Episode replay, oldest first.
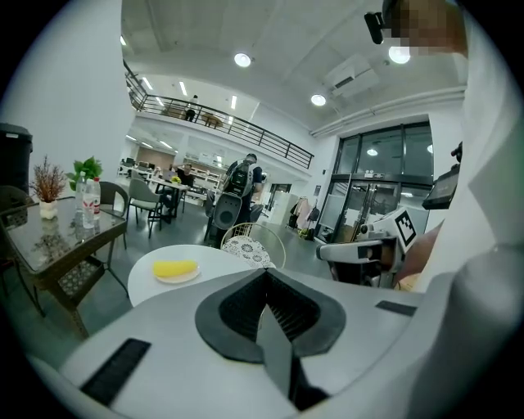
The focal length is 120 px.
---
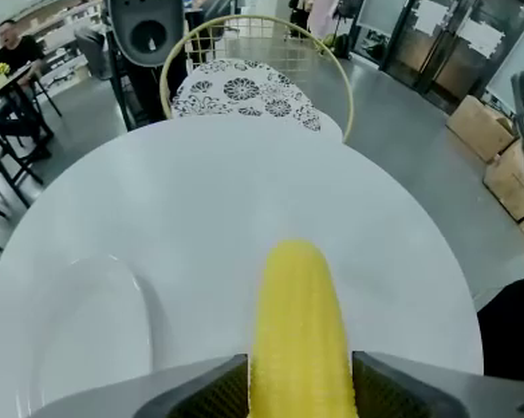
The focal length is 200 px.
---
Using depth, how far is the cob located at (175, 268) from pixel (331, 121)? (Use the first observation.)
6.31 meters

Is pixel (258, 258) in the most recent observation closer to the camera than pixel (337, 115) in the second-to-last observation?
Yes

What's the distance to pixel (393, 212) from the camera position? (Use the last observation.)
0.18 meters

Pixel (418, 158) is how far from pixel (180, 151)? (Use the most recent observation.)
2.04 meters

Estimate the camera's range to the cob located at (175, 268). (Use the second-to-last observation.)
0.35 meters

